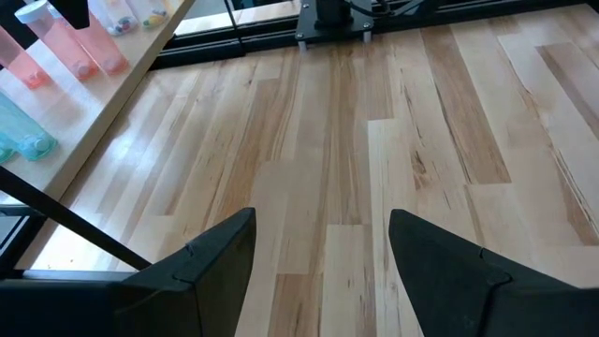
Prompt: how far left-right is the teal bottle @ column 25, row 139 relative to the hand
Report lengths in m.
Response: 0.206 m left

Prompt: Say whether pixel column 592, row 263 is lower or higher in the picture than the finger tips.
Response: lower

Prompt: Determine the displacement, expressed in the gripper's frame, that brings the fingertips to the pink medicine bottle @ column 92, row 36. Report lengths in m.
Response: 0.205 m left, 0.077 m up, 0.207 m forward

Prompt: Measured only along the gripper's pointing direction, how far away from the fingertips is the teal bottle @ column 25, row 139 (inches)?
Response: 4.3 in

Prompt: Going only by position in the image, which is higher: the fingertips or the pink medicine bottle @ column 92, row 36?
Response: the pink medicine bottle @ column 92, row 36

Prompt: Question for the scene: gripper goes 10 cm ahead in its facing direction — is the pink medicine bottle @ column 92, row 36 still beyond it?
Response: yep

